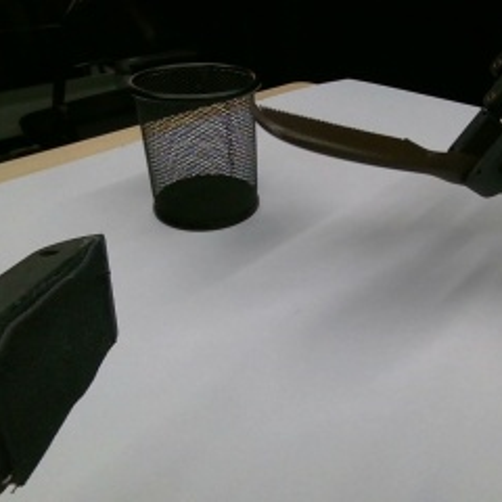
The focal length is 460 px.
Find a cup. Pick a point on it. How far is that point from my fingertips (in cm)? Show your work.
Where the fingertips would meet: pixel (345, 259), depth ≈ 11.2 cm
Cup: pixel (193, 97), depth ≈ 27.7 cm
Forward = object depth − fingertip depth = 27.7 − 11.2 = 16.5 cm
Right of the fingertips ≈ -7.8 cm
Down from the fingertips ≈ -9.6 cm
Distance = √(forward² + right² + down²) = √(16.5² + (-7.8)² + (-9.6)²) = 20.6 cm
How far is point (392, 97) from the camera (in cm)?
63.0
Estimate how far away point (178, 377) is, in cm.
22.4
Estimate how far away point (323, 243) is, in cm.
32.5
